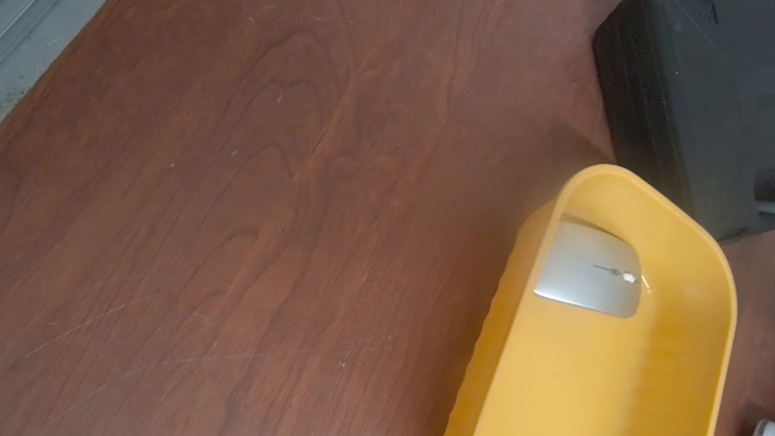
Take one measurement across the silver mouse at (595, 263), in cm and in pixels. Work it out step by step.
Real span ≈ 5.5 cm
Edges: (583, 307), (605, 232)
Apparent span = √((605 - 583)² + (307 - 232)²) = 78 px
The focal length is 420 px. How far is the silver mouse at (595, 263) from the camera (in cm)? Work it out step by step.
Distance from the camera = focal length · real span / apparent span = 420 · 5.5 / 78 = 29.6 cm
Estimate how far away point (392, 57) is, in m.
0.287
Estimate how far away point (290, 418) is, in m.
0.242
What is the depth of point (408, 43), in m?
0.292
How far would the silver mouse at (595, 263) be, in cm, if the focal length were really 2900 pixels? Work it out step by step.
Distance from the camera = focal length · real span / apparent span = 2900 · 5.5 / 78 = 204.5 cm
